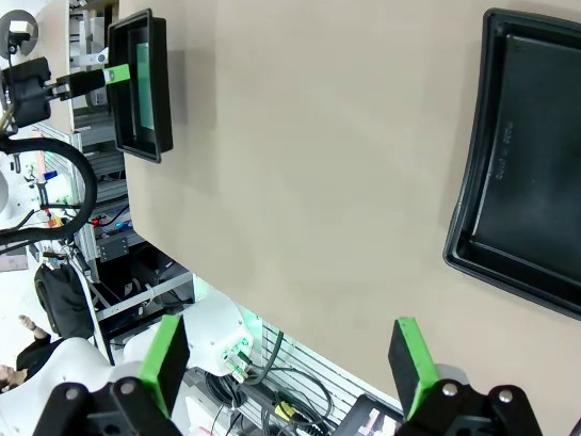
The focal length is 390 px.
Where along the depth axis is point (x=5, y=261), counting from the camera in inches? The camera is 88.0 inches from point (x=5, y=261).
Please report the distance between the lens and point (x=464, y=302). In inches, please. Its depth is about 12.0 inches.
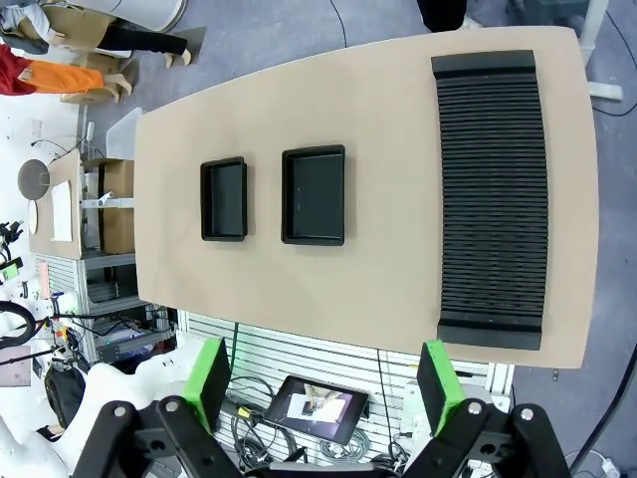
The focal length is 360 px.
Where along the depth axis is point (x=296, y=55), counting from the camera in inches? The camera is 66.1 inches from point (x=296, y=55).
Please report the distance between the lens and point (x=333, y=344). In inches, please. Its depth is about 34.6 inches.
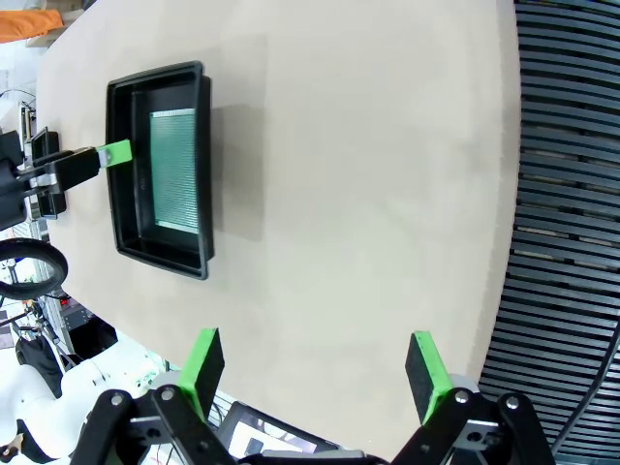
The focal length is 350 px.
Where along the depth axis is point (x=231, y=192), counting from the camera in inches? The camera is 12.9 inches from point (x=231, y=192).
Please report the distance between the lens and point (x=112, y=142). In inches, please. Its depth is about 11.8 inches.
